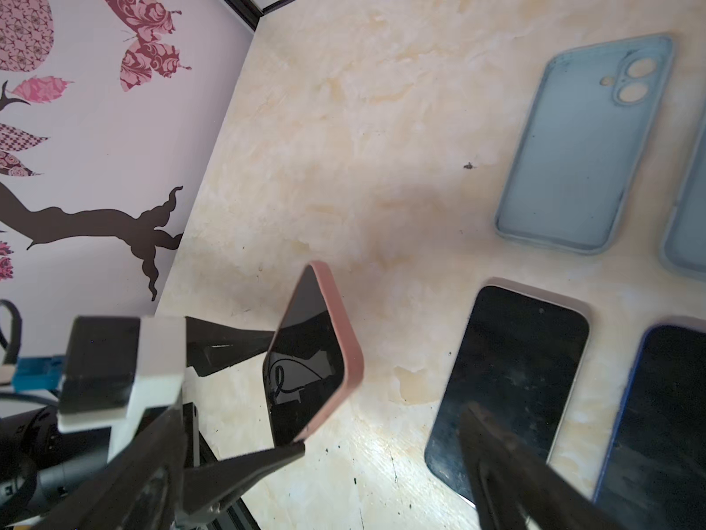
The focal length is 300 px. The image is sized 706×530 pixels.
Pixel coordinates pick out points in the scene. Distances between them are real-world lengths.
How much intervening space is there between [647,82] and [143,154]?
728mm

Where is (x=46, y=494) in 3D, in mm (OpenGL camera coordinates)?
(-175, -123, -156)

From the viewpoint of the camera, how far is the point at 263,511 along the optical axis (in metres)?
0.333

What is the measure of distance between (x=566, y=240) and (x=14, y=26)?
2.524ft

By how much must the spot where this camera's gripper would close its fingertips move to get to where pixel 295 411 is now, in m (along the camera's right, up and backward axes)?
(-0.027, -0.043, -0.098)

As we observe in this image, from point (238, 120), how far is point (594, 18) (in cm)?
53.2

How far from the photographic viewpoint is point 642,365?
0.197m

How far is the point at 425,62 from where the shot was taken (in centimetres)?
33.9

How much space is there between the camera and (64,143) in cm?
46.6

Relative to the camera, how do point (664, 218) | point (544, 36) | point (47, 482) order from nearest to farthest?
point (47, 482)
point (664, 218)
point (544, 36)

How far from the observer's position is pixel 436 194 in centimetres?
29.9

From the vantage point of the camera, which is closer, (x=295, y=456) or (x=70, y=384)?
(x=70, y=384)

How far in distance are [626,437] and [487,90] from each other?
0.269m

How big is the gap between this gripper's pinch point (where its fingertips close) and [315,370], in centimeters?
7.5

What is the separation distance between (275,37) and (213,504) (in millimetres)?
671

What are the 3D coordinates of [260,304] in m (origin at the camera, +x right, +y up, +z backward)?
(-0.133, -0.051, -0.410)

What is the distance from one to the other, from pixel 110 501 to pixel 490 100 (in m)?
0.349

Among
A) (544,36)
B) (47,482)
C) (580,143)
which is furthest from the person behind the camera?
(544,36)

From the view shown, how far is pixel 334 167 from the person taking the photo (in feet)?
1.262

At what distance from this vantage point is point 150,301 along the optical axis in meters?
0.646

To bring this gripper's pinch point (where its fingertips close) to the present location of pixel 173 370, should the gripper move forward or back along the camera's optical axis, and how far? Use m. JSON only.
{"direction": "forward", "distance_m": 0.032}

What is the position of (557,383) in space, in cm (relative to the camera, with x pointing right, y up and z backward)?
(13.4, -7.2, -21.6)

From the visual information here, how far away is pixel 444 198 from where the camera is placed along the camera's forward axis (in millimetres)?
294

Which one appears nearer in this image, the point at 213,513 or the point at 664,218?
the point at 213,513

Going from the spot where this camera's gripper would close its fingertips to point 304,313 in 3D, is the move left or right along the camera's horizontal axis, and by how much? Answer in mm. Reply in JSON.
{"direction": "left", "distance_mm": 19}

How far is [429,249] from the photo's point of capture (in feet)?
0.956

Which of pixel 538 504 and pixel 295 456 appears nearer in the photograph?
pixel 538 504
